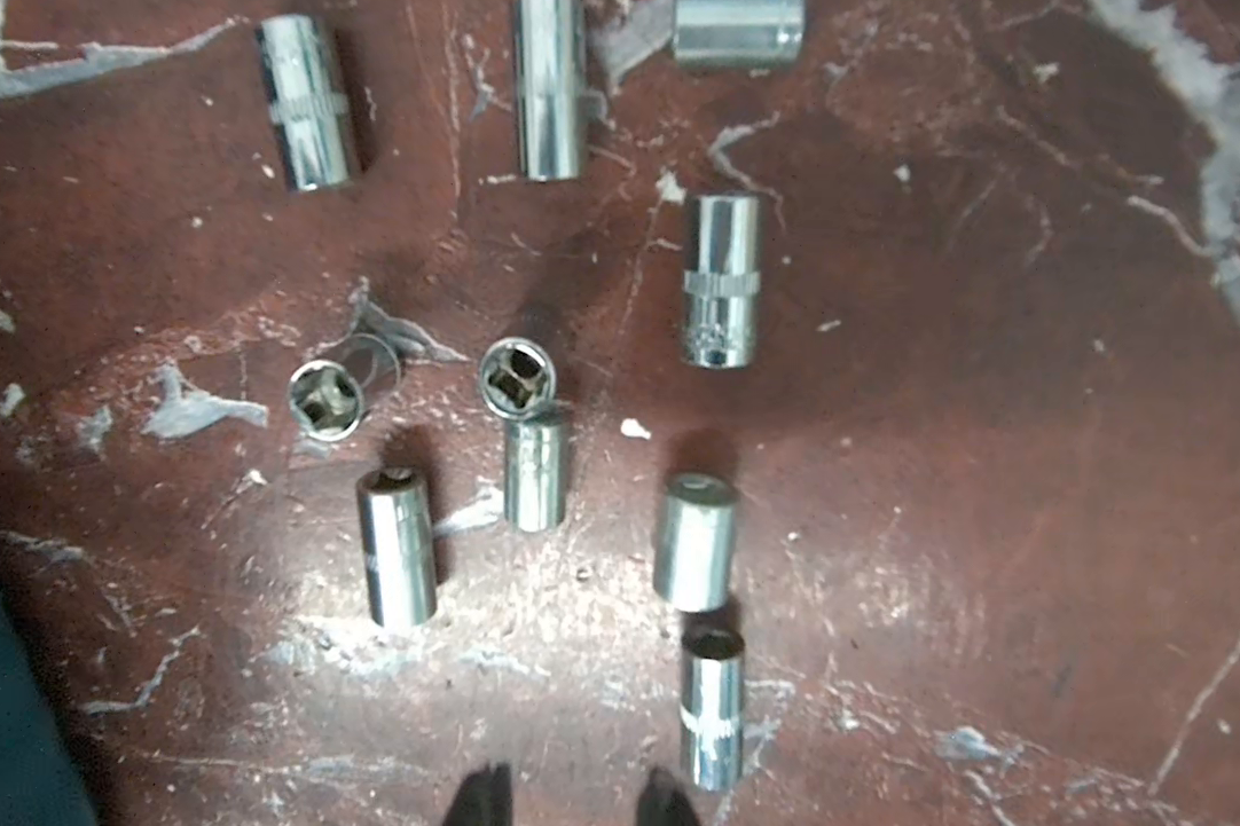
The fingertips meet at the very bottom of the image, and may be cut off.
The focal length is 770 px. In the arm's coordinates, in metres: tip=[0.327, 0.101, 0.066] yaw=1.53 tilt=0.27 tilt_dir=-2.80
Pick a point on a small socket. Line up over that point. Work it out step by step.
Small socket: pixel (518, 378)
Going straight down, the gripper lands at: (601, 585)
Error right in the picture: about -0.013 m
Error up in the picture: about 0.043 m
Picture right, in the arm's axes = (cos(yaw), sin(yaw)) = (cos(1.53), sin(1.53)) = (0.041, 0.999)
Picture up, in the arm's axes = (-sin(yaw), cos(yaw)) = (-0.999, 0.041)
Move = error right * picture right + error up * picture up = -0.013 * (0.041, 0.999) + 0.043 * (-0.999, 0.041) = (-0.043, -0.011) m
Target = tip + move = (0.327, 0.101) + (-0.043, -0.011) = (0.284, 0.090) m
Distance to move = sqrt((-0.043)^2 + (-0.011)^2) = 0.044 m
Lined up before moving (within 0.02 m)? 0.044 >= 0.02, so no
